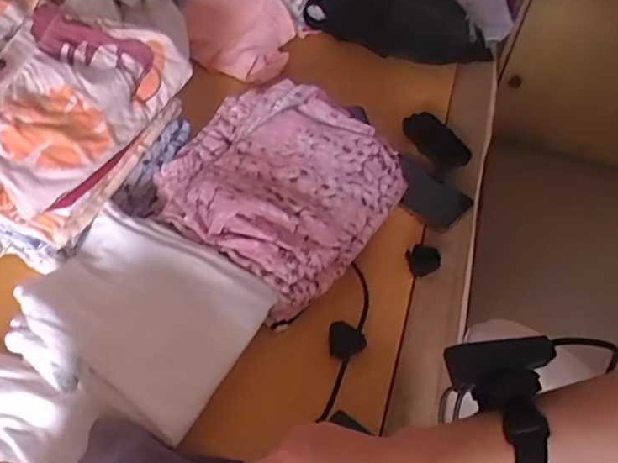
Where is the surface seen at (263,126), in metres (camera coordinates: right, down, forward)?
(-0.055, -0.126, 0.683)

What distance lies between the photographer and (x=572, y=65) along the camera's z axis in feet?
4.689

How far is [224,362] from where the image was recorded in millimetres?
533

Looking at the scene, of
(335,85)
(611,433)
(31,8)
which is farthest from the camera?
(335,85)

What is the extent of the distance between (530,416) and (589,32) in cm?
130.8

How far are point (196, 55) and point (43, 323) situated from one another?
20.48 inches

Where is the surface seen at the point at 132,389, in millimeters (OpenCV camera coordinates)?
(-158, 142, 501)

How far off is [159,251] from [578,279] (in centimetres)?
146.0

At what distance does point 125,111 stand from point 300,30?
455mm

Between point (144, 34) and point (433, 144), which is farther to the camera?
point (433, 144)

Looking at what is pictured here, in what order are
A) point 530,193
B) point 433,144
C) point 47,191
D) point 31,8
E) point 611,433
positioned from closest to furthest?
1. point 611,433
2. point 47,191
3. point 31,8
4. point 433,144
5. point 530,193

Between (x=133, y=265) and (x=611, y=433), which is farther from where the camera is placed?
(x=133, y=265)

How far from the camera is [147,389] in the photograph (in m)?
0.506

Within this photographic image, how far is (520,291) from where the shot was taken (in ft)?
5.532

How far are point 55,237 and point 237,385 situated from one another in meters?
0.236

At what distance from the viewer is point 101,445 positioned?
49.2cm

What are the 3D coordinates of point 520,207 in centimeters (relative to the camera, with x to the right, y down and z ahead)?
(59.6, -6.6, 159.5)

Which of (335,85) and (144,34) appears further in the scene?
(335,85)

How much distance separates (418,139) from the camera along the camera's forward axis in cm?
79.2

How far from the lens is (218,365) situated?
20.91 inches

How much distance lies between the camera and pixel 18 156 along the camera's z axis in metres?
0.541

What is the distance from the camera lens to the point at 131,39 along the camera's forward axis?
25.01 inches

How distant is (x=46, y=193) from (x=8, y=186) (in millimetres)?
32
